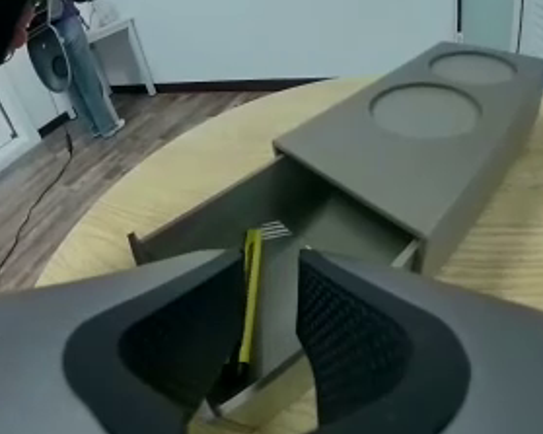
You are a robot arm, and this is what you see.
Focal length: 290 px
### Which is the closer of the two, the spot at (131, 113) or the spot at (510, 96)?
the spot at (510, 96)

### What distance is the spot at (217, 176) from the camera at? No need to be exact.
0.29 m

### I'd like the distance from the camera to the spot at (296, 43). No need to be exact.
1.63 m

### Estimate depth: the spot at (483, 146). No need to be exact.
0.14 m

